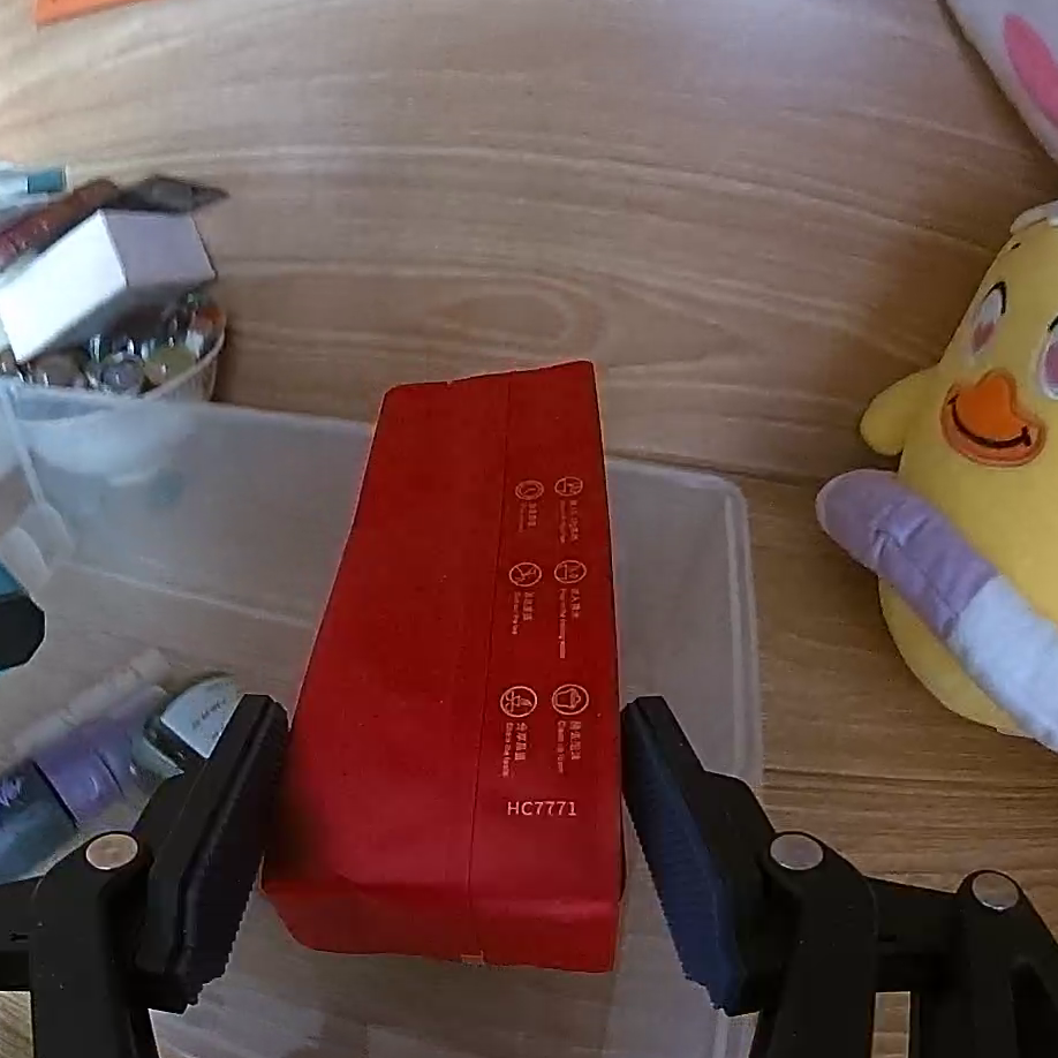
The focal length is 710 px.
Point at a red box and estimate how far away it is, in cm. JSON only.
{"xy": [451, 784], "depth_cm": 9.9}
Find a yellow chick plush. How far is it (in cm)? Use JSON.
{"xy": [1040, 545], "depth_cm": 13.9}
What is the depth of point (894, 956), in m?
0.057
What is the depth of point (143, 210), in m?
0.256
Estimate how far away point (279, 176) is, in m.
0.272
